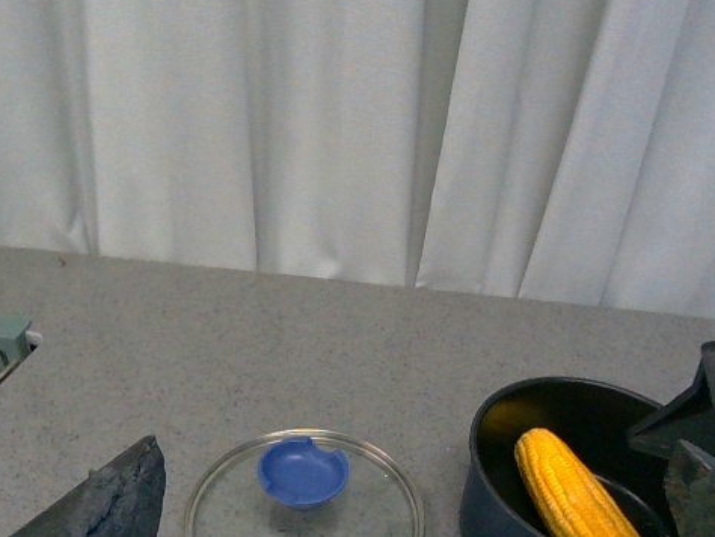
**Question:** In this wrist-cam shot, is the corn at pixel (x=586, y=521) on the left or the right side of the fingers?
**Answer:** Right, as far as I can tell.

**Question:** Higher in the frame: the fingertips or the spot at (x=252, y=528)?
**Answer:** The fingertips are higher in the frame.

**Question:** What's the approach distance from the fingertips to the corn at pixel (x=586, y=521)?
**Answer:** Roughly 19.3 cm.

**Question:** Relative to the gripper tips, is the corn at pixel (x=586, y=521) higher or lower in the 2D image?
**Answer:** In the 2D image, the corn at pixel (x=586, y=521) appears lower than the gripper tips.

